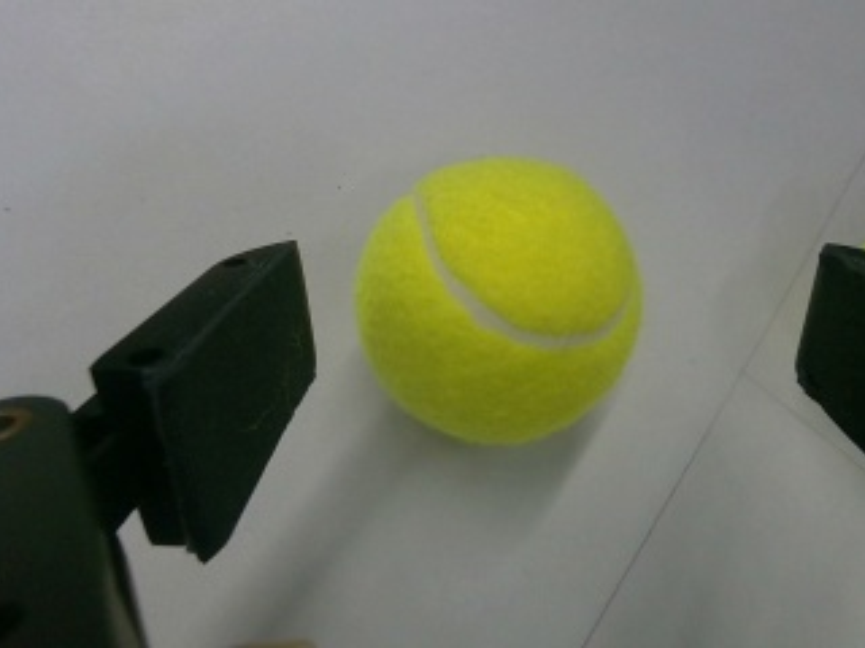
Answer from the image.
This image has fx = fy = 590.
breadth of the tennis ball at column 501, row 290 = 6 cm
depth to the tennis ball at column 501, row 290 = 11 cm
